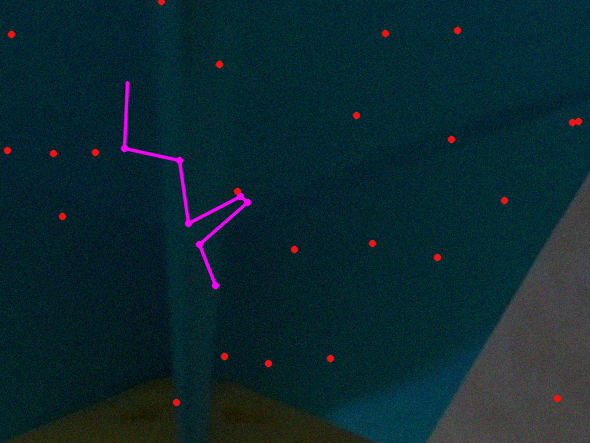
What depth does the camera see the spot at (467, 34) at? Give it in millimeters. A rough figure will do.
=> 86 millimetres
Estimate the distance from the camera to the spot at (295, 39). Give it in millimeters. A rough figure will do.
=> 80 millimetres
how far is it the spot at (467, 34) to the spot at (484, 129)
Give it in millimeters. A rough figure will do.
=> 12 millimetres
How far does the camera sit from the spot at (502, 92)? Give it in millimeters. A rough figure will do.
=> 88 millimetres
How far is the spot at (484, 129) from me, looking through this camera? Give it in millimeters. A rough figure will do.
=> 89 millimetres
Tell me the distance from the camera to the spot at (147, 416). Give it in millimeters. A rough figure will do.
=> 78 millimetres
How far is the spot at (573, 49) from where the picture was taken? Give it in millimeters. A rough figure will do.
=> 91 millimetres
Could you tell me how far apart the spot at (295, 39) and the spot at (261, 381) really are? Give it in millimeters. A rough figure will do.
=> 47 millimetres
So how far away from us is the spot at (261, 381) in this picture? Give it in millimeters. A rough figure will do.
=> 95 millimetres
